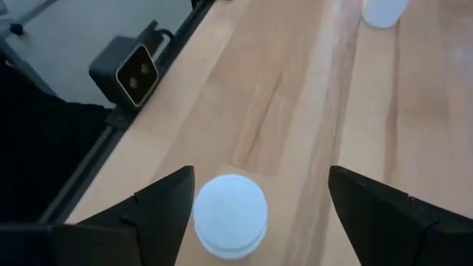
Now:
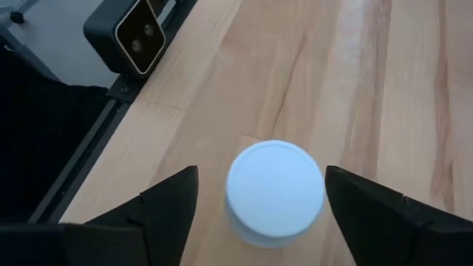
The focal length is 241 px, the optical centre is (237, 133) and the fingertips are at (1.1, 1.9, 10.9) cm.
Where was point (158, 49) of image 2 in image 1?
[151, 84]
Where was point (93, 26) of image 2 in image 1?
[98, 68]
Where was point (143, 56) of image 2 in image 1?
[138, 91]
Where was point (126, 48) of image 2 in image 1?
[124, 86]
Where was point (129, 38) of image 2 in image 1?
[127, 77]
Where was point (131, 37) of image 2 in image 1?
[129, 75]
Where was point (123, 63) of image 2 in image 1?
[120, 97]
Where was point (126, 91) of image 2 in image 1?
[122, 119]
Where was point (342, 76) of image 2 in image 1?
[310, 113]
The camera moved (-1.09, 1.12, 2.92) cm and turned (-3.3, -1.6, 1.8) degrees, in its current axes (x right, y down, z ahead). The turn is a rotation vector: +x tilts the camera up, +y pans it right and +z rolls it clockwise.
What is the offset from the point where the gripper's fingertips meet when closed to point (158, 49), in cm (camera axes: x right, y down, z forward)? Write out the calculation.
In image 1: (151, 84)
Lens distortion: small
With the camera's turn undone = (151, 84) rotated by (3.3, 1.6, -1.8) degrees = (156, 73)
Parallax in y = 73 - 49 = 24 px
Pixels from centre = 73 - 133 = -60 px
Depth = (focal length * move down - pixels from centre * move ahead) / parallax = (241 * 1.12 - (-60) * 2.92) / 24 = (269.92 - (-175.2)) / 24 = 445.12 / 24 = 18.5 cm
Right of the camera = (x - centre x) * depth / focal length = (158 - 237) * 18.5 / 241 = -6.1 cm
Down from the camera = (y - centre y) * depth / focal length = (49 - 133) * 18.5 / 241 = -6.4 cm
Offset = (right, down, depth) - fingertips = (-6.1, -6.4, 18.5) - (1.1, 1.9, 10.9) = (-7.2, -8.3, 7.6) cm
Between the fingers? no
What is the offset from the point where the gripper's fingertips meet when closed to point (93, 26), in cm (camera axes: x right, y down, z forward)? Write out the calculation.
In image 1: (98, 68)
Lens distortion: small
With the camera's turn undone = (98, 68) rotated by (3.3, 1.6, -1.8) degrees = (102, 58)
Parallax in y = 58 - 26 = 32 px
Pixels from centre = 58 - 133 = -75 px
Depth = (focal length * move down - pixels from centre * move ahead) / parallax = (241 * 1.12 - (-75) * 2.92) / 32 = (269.92 - (-219)) / 32 = 488.92 / 32 = 15.3 cm
Right of the camera ~ -9.3 cm
Down from the camera ~ -6.9 cm
Offset = (right, down, depth) - fingertips = (-9.3, -6.9, 15.3) - (1.1, 1.9, 10.9) = (-10.4, -8.8, 4.4) cm
Between the fingers? no
